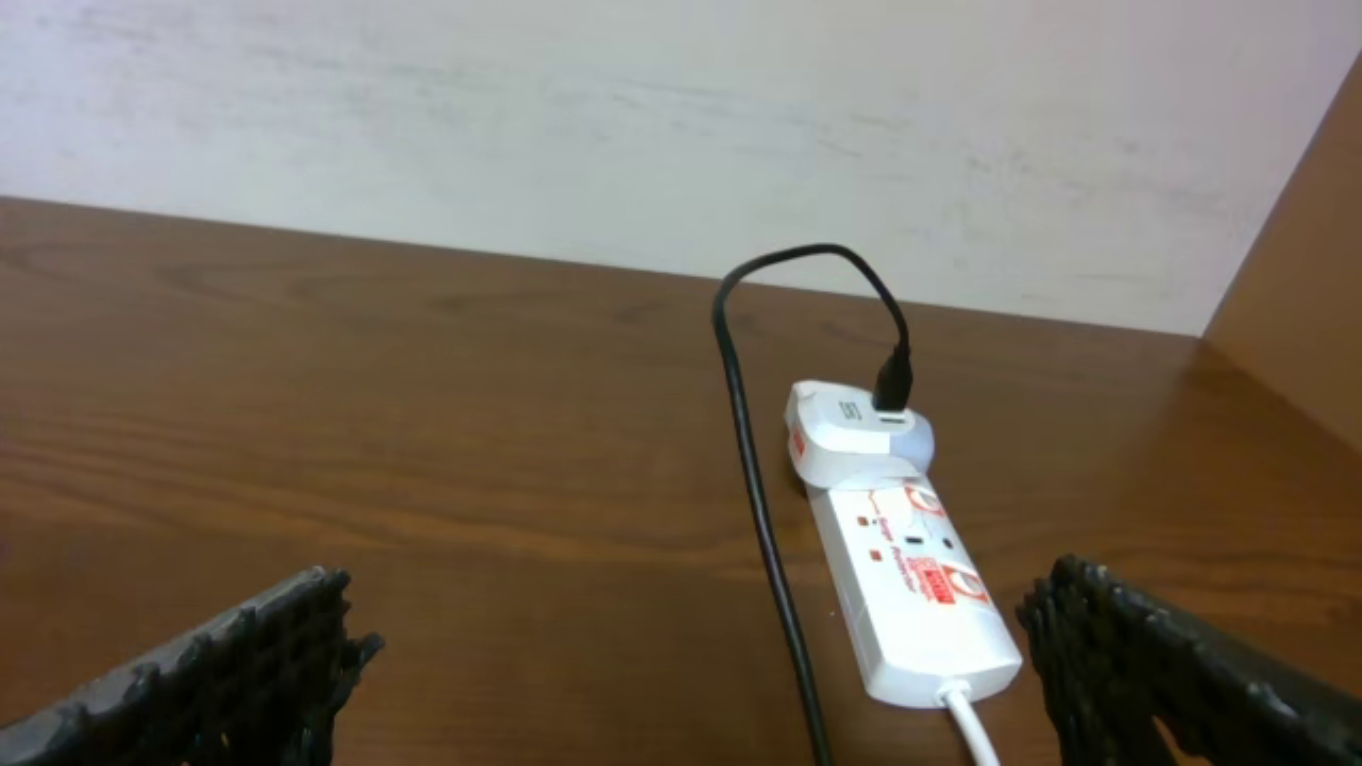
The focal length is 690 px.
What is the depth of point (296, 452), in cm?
35.5
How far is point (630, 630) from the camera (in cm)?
28.6
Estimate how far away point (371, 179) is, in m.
0.561
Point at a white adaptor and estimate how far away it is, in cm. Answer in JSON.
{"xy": [939, 656], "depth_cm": 27.0}
